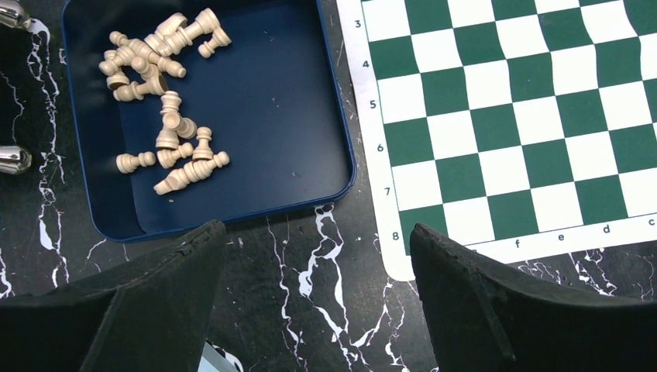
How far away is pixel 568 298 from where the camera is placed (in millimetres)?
66

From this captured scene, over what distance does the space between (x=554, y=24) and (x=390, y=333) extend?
29.6cm

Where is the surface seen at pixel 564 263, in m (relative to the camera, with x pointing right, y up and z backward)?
(0.198, -0.060, -0.271)

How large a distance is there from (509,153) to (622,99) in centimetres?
10.7

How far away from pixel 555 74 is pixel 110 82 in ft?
1.222

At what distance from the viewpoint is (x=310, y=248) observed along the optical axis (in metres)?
0.277

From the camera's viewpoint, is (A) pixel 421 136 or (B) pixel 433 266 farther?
(A) pixel 421 136

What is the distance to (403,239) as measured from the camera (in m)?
0.275

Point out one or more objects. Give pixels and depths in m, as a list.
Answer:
- blue tray (294, 93): 0.285 m

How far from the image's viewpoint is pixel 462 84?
282 mm

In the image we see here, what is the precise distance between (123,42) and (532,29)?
34.9cm

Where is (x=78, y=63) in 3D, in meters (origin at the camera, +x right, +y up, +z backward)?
(-0.182, 0.094, -0.246)

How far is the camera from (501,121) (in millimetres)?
280

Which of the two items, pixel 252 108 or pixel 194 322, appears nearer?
pixel 194 322

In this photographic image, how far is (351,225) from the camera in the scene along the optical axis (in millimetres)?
278

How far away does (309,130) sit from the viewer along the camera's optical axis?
28.3 centimetres

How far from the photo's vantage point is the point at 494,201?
0.275 meters

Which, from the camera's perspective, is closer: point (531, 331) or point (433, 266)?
point (531, 331)
